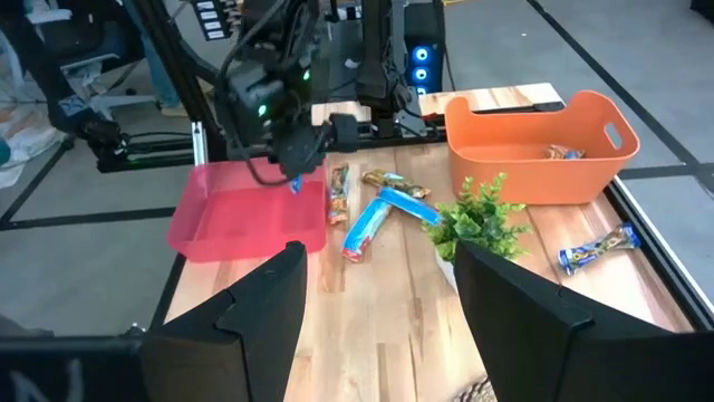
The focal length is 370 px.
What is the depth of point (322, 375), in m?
0.467
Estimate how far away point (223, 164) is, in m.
0.689
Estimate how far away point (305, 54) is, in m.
0.402
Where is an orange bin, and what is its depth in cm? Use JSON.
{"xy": [499, 143], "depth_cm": 71.1}
